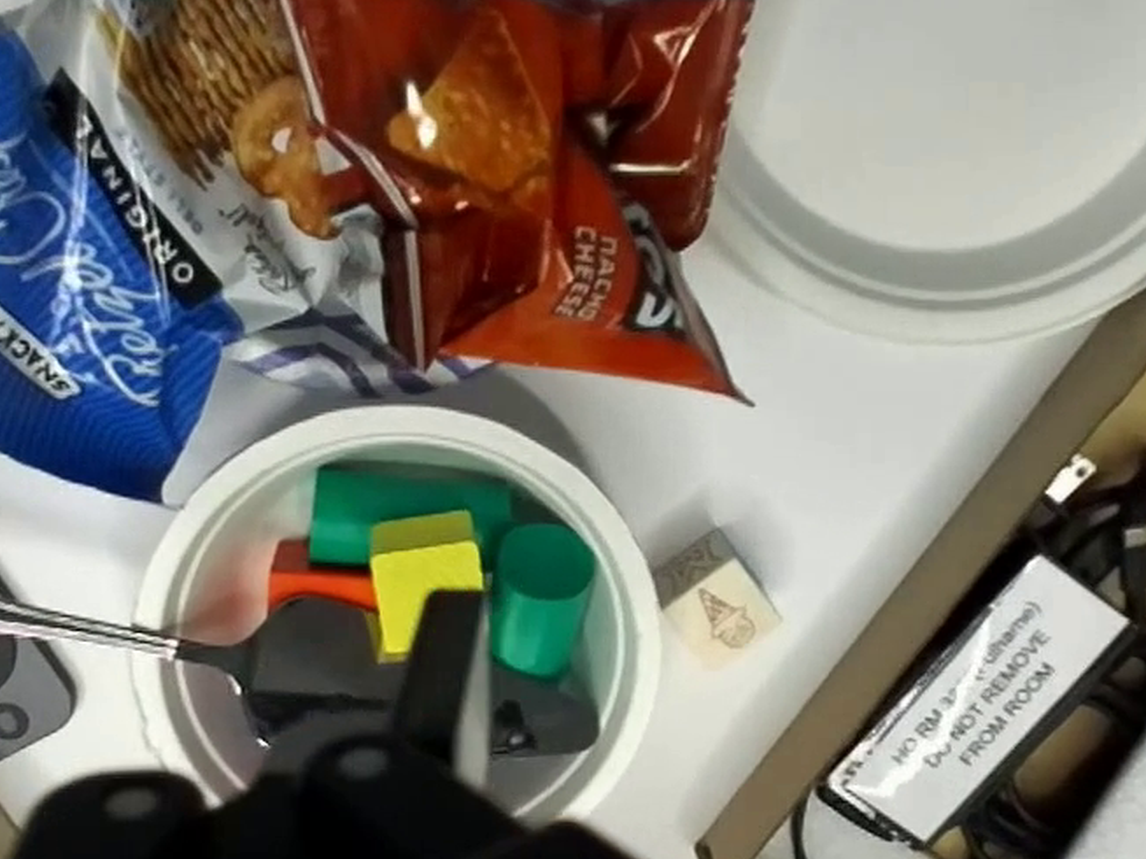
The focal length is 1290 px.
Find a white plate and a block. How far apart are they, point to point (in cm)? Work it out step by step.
White plate: pixel (1039, 13), depth ≈ 40.4 cm
Block: pixel (712, 600), depth ≈ 41.8 cm
Offset across the image ≈ 21.2 cm
Depth offset = 41.8 − 40.4 = 1.4 cm
Distance = √(offset across the image² + depth offset²) = √(21.2² + 1.4²) = 21.2 cm
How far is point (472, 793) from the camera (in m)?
0.111
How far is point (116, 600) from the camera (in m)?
0.425
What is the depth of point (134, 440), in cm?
35.7
